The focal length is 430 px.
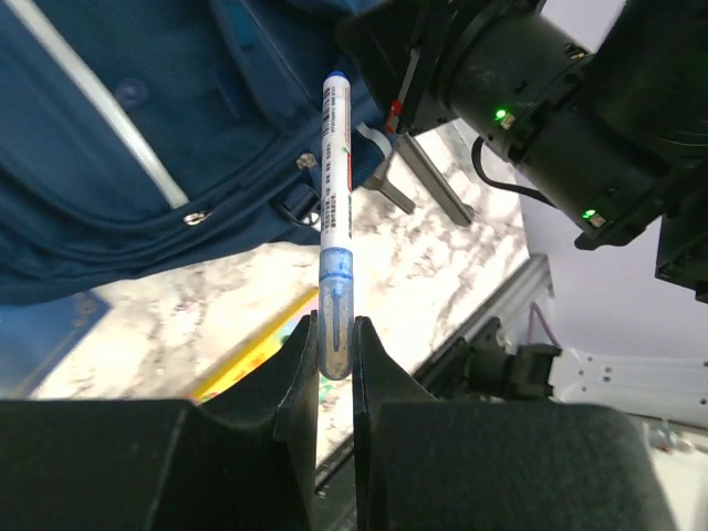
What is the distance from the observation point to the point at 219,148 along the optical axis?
28.8 cm

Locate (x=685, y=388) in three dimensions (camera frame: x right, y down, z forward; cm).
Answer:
(30.3, 10.9, 39.7)

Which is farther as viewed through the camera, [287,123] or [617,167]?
[287,123]

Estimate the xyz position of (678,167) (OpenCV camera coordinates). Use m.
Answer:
(0.117, -0.038, 0.156)

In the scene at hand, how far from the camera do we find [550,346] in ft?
1.76

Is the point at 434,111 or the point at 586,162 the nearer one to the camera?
the point at 586,162

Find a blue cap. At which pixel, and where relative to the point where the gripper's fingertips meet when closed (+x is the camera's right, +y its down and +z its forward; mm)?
[336, 299], offset (0, -10, -8)

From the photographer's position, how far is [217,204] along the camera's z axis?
0.30m

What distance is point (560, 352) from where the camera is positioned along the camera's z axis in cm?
51.8

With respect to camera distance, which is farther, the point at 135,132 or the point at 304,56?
the point at 304,56

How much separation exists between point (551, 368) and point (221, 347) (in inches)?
15.29

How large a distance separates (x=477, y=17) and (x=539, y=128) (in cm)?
5.7

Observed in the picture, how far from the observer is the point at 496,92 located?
19.1 cm

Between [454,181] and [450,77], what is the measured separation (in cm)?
40.1

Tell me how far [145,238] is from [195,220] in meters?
0.03

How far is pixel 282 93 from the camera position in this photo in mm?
302

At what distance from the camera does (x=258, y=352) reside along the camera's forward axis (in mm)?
361

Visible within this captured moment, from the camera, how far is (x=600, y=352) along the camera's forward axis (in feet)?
2.68
